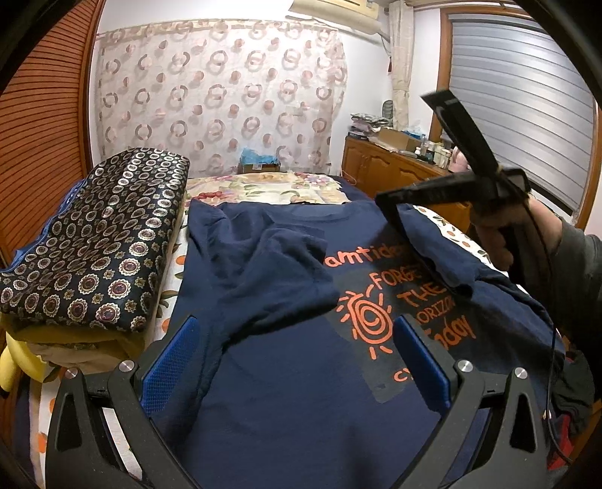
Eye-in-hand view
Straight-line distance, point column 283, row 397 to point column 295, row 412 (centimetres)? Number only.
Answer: 1.5
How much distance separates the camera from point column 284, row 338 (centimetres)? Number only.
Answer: 18.3
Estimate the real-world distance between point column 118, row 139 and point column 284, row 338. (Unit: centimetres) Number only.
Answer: 211.6
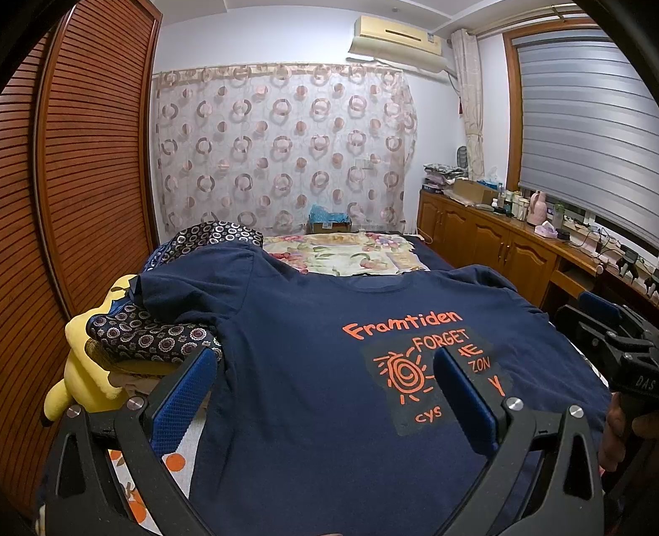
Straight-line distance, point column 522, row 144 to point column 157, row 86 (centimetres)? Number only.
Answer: 299.1
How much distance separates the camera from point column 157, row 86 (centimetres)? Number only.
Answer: 138.4
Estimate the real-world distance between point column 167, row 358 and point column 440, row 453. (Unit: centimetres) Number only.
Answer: 26.8
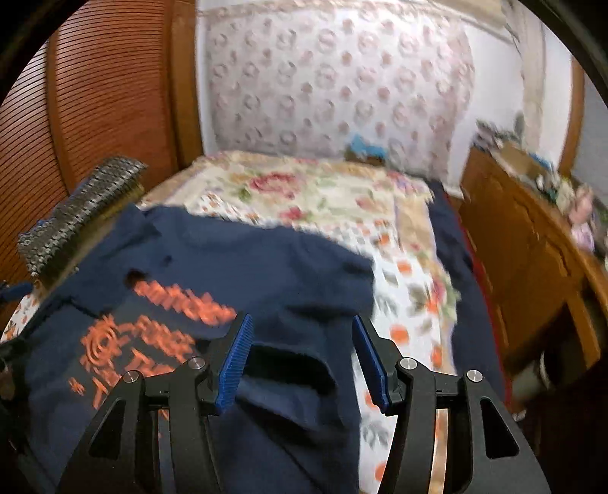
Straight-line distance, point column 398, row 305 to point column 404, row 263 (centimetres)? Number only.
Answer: 7.8
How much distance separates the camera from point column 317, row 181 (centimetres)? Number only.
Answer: 110.1
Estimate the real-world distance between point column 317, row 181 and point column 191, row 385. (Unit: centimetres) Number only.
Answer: 112.5
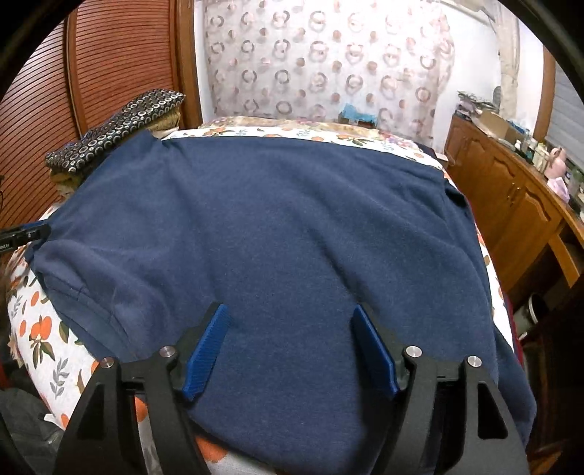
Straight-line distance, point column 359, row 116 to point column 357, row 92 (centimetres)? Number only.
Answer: 24.1
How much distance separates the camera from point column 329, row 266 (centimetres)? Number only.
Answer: 15.0
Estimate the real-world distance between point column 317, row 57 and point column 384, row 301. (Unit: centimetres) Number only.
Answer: 210.8
